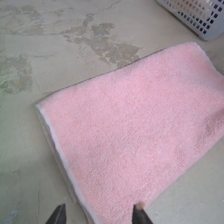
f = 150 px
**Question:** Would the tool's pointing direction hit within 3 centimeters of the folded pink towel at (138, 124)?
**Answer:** no

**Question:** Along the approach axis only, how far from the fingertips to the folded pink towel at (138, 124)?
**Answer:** Roughly 14.2 centimeters ahead of the tips.

